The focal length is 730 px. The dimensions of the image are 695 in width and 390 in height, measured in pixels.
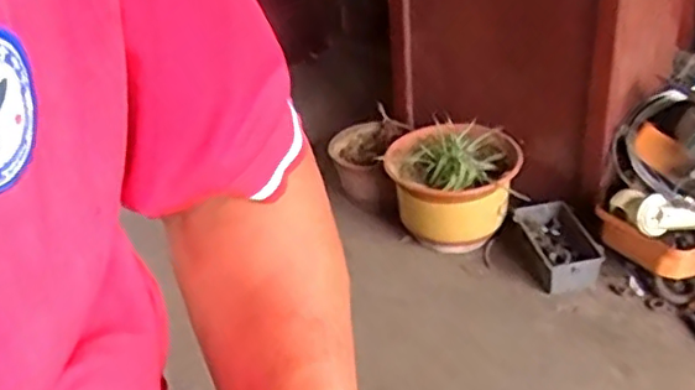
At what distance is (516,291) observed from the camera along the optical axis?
1.460 metres

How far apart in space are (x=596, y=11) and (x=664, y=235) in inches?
17.10

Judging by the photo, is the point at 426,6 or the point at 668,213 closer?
the point at 668,213

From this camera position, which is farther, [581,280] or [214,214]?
[581,280]

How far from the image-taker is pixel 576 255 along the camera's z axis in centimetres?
143.8

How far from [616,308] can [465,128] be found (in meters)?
0.501

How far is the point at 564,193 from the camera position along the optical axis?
60.17 inches

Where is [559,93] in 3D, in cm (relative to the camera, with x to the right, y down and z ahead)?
(42.8, -20.4, 148.4)

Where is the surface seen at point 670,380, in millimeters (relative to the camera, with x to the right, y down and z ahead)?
(544, 312, 1236)

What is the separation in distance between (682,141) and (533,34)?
357mm

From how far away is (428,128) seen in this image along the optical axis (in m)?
1.607

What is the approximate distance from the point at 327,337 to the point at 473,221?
1241 millimetres

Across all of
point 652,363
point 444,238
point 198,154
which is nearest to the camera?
point 198,154

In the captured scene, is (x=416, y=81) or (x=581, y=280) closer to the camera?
(x=581, y=280)

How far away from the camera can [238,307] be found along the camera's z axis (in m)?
0.338

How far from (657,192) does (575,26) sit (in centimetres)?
35.0

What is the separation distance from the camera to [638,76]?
1.545 m

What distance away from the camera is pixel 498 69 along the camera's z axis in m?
1.562

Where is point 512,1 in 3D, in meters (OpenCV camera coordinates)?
(0.329, -0.384, 1.465)

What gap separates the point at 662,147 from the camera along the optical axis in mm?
1446

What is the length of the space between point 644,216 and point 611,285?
17.0 centimetres

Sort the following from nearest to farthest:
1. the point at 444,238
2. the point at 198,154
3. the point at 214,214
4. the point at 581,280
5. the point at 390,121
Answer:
1. the point at 198,154
2. the point at 214,214
3. the point at 581,280
4. the point at 444,238
5. the point at 390,121

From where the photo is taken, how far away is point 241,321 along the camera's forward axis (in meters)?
0.329
